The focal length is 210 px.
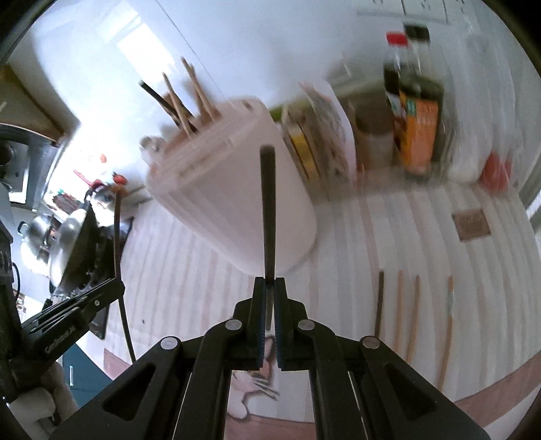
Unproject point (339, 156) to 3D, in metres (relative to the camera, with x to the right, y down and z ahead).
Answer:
(0.102, -0.106, 0.275)

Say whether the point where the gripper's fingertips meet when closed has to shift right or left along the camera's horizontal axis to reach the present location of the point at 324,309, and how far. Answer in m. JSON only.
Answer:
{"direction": "right", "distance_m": 0.071}

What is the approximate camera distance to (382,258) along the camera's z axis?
247 mm

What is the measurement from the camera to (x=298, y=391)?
20.5 cm

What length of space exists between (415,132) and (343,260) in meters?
0.20

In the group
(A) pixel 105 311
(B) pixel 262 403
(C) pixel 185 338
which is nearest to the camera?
(B) pixel 262 403

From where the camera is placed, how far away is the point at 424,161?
0.765 ft

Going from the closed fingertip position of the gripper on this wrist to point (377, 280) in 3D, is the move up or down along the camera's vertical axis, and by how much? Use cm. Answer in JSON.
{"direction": "down", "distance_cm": 2.7}

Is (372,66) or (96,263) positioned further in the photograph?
(96,263)

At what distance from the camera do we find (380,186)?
0.965 ft

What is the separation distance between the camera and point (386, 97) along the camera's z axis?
237mm

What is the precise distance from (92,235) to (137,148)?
0.28m

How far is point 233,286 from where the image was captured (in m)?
0.32

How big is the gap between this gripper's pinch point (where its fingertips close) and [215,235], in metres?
0.09

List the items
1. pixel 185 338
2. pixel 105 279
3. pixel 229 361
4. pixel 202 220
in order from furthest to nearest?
pixel 105 279
pixel 185 338
pixel 202 220
pixel 229 361

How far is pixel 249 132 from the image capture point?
0.467ft

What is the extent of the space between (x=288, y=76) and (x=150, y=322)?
0.51 m

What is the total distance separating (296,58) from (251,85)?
0.09 meters

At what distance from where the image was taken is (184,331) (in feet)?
1.01

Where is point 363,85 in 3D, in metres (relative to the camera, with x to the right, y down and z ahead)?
(0.150, -0.229, 0.245)

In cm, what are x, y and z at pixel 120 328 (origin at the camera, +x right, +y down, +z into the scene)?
(-35.9, 23.6, 36.7)

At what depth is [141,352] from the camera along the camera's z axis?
31.5 cm

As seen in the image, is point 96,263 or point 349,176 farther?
point 96,263

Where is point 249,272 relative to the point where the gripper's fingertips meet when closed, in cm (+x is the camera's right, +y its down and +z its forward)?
(-2.9, 2.4, 16.6)

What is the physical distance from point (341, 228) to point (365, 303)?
113mm

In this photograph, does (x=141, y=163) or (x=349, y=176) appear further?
(x=141, y=163)

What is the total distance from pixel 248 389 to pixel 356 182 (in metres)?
0.35
